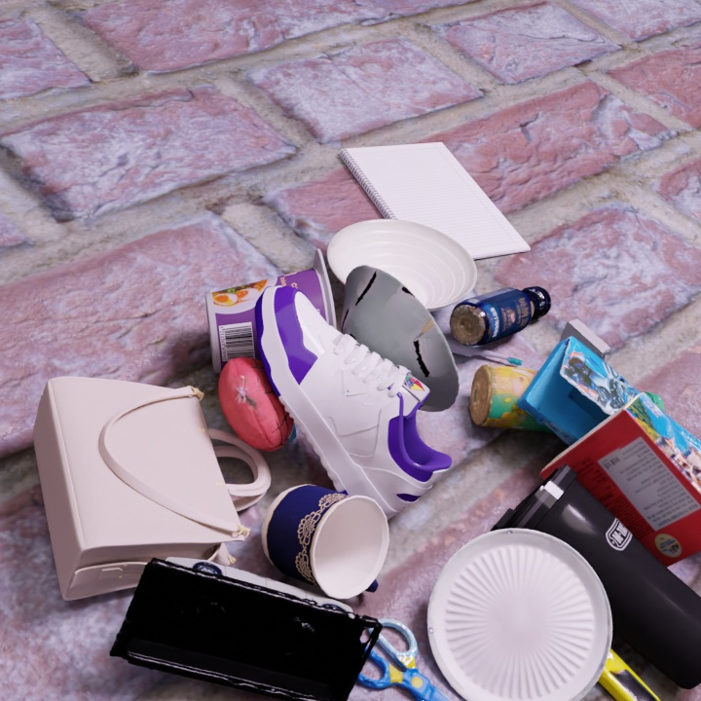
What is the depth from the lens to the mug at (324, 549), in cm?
77.8
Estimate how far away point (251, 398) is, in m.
0.816
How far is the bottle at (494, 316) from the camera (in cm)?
105.3
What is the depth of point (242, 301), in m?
0.866
